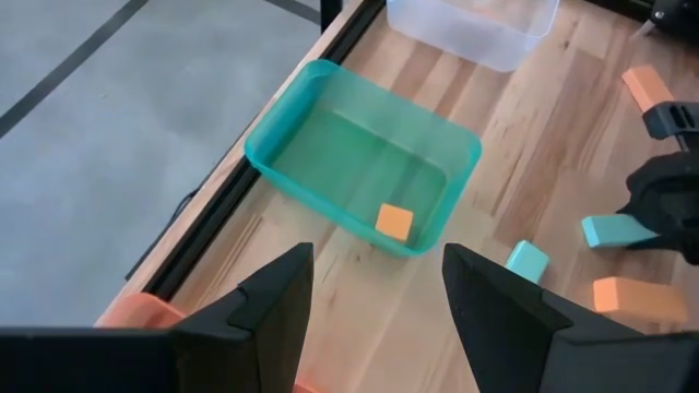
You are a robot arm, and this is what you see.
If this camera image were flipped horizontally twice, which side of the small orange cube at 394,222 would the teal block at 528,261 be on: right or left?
right
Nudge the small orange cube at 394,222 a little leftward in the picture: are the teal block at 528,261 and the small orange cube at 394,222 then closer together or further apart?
further apart
